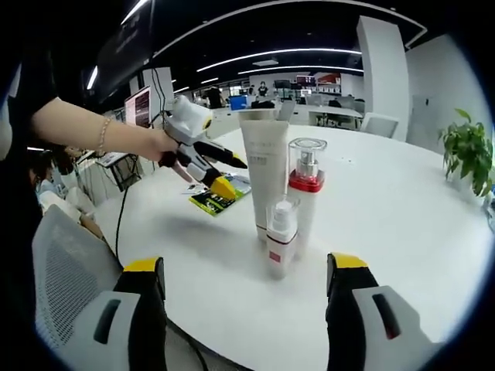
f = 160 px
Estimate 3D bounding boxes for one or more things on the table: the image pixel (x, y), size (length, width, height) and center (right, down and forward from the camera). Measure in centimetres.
red and white pump bottle: [281, 215]; [3.1, 2.5, 12.1]; [4.0, 7.3, 17.7] cm

